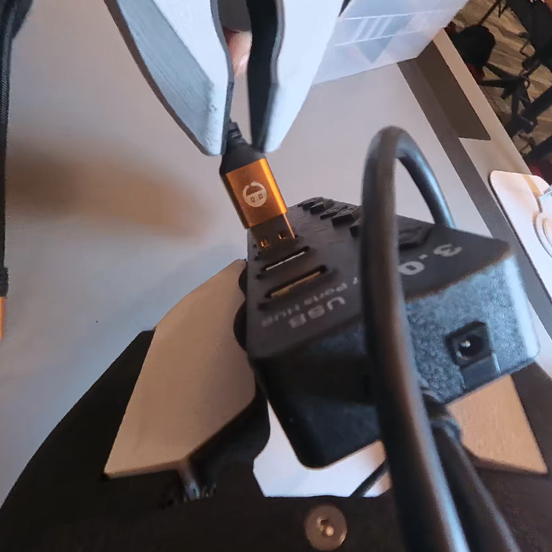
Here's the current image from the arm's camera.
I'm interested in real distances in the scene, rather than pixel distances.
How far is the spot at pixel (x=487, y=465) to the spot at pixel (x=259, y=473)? Approximately 16.2 cm.
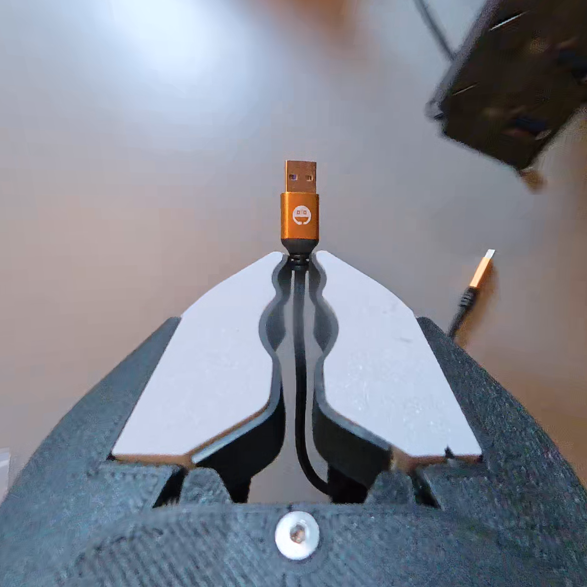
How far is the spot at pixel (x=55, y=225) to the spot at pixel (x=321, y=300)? Approximately 17.8 cm.
